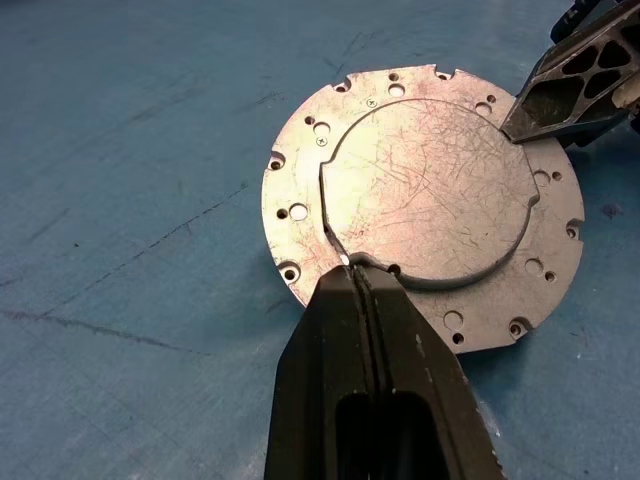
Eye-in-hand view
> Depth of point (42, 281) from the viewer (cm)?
14.8 centimetres.
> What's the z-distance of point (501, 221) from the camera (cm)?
11.1 centimetres.
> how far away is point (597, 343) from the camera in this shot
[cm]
12.8 centimetres.
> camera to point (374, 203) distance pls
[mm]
113 millimetres.
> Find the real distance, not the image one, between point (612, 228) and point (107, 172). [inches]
8.9 inches.
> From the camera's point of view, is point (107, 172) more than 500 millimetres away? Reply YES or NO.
NO.
